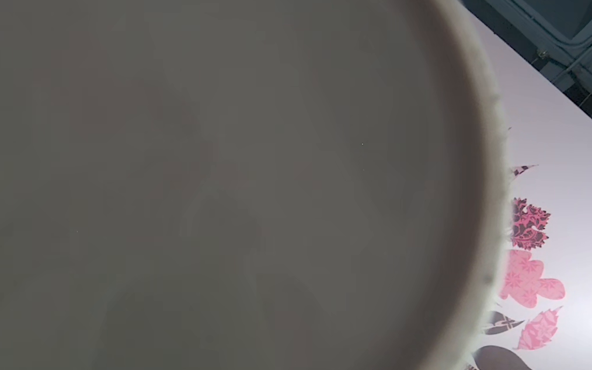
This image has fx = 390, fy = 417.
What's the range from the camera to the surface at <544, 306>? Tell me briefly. Close to 74.6 cm.
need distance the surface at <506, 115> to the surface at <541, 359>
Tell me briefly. approx 40.5 cm
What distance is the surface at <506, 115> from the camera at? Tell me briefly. That's 81.3 cm.
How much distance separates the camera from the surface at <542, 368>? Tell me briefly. The surface at <542, 368> sits about 72.7 cm away.
